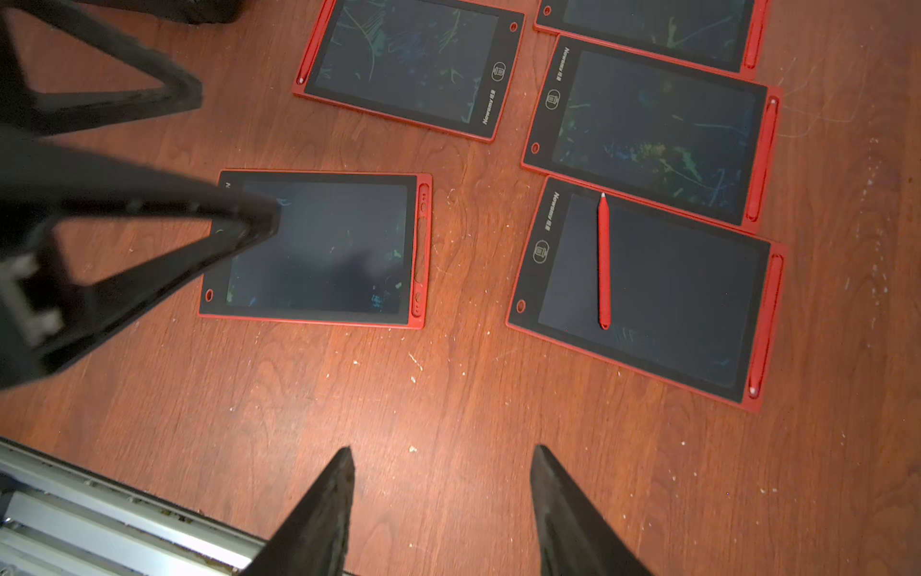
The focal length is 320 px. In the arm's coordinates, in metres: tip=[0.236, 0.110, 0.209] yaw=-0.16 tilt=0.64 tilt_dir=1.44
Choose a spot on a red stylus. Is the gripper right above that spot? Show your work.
Red stylus: pixel (602, 205)
Where the gripper would land: (455, 388)
Offset right in the picture ≈ 0.138 m
Offset up in the picture ≈ 0.158 m
Picture right, in the arm's axes = (cos(yaw), sin(yaw)) = (cos(-0.16), sin(-0.16)) = (0.987, -0.159)
Picture up, in the arm's axes = (-sin(yaw), cos(yaw)) = (0.159, 0.987)
Move = offset right · picture right + offset up · picture up = 0.138 · (0.987, -0.159) + 0.158 · (0.159, 0.987) = (0.161, 0.134) m
Target = tip + move = (0.236, 0.110) + (0.161, 0.134) = (0.397, 0.244) m
Length of the move = √(0.161² + 0.134²) = 0.209 m
Lined up (within 0.02 m)? 0.209 ≥ 0.02, so no
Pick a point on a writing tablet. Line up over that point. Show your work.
Writing tablet: pixel (695, 274)
Where the gripper would land: (455, 388)
Offset right in the picture ≈ 0.219 m
Offset up in the picture ≈ 0.097 m
Picture right, in the arm's axes = (cos(yaw), sin(yaw)) = (cos(-0.16), sin(-0.16)) = (0.987, -0.159)
Picture up, in the arm's axes = (-sin(yaw), cos(yaw)) = (0.159, 0.987)
Move = offset right · picture right + offset up · picture up = 0.219 · (0.987, -0.159) + 0.097 · (0.159, 0.987) = (0.232, 0.061) m
Target = tip + move = (0.236, 0.110) + (0.232, 0.061) = (0.468, 0.171) m
Length of the move = √(0.232² + 0.061²) = 0.240 m
Already lined up (within 0.02 m)? 0.240 ≥ 0.02, so no
